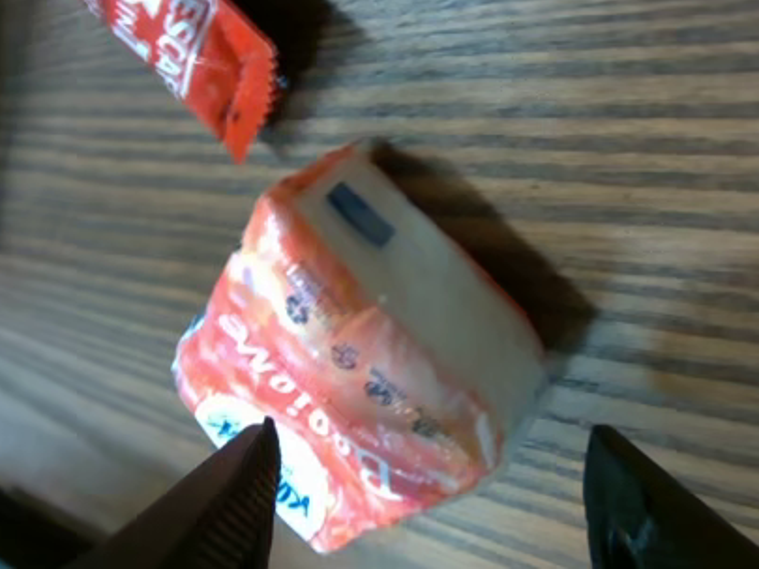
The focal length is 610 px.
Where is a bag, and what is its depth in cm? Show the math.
Location: (358, 341)
Endpoints: (241, 246), (470, 487)
Size in pixels = sqrt((470 - 241)^2 + (487 - 246)^2) = 332 px
Actual size ≈ 5.0 cm
Depth = focal length * actual size / size in pixels = 610 * 5.0 / 332 = 9.2 cm
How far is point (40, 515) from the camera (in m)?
0.331
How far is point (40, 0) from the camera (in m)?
0.137
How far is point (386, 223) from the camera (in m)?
0.097
